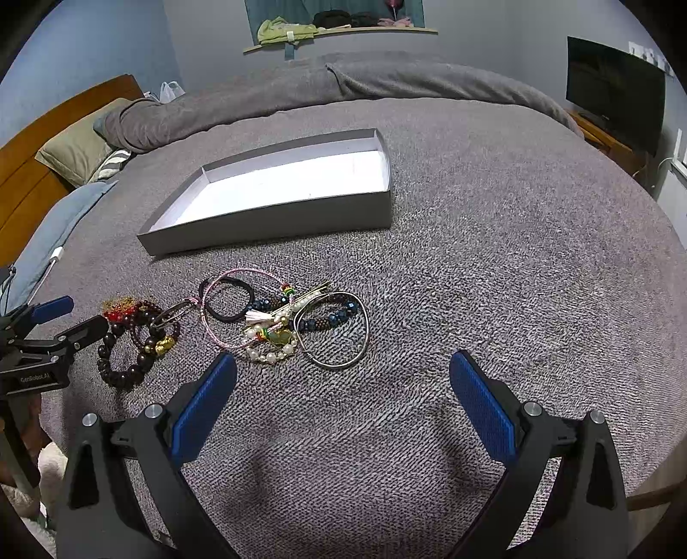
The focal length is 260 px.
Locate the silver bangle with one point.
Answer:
[339, 340]

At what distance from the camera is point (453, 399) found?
132mm

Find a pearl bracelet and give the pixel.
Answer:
(269, 351)

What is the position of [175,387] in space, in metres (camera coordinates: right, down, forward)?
(-0.120, 0.077, 0.154)

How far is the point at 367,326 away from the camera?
0.530 ft

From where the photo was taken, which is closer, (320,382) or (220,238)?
(320,382)

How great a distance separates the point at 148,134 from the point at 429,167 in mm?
1106

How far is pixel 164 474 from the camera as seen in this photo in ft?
0.131

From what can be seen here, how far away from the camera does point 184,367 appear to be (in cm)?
16.0

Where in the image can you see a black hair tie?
(228, 303)

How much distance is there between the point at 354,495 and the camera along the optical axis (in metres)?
0.107

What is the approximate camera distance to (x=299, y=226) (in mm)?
227

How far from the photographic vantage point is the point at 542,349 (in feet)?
0.449

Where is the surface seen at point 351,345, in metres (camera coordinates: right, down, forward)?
(0.006, 0.039, 0.158)

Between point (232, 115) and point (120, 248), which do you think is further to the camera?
point (232, 115)

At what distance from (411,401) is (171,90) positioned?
2463 mm

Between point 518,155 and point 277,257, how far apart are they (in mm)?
377

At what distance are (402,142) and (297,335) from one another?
0.347 metres

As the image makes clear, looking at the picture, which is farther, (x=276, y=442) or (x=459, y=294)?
(x=459, y=294)

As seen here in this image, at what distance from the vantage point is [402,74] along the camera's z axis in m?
0.577
